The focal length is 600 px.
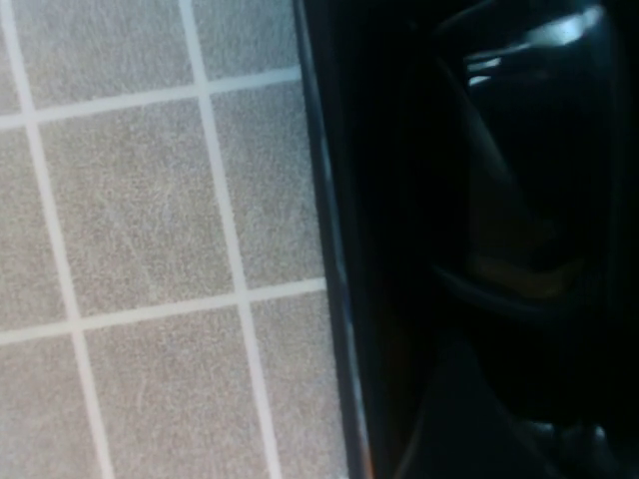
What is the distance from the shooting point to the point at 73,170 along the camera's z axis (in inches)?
5.46

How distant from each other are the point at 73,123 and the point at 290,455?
0.092 m

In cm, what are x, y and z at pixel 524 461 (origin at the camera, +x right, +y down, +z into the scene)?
(2.0, 2.0, 5.9)

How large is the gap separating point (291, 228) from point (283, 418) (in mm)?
45

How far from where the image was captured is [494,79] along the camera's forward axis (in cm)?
12.7

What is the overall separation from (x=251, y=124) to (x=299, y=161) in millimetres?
14

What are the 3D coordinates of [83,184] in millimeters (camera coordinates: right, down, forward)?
(-53, -16, 139)

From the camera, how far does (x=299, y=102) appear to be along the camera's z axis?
0.449ft

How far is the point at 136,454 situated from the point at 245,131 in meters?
0.080

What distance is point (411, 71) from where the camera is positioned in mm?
128

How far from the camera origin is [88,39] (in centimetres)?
13.6

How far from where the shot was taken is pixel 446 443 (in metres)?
0.065

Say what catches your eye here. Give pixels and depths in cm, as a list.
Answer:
- glossy dark lens (528, 111): 12.7 cm

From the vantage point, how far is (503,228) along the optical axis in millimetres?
129

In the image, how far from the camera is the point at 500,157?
0.419ft
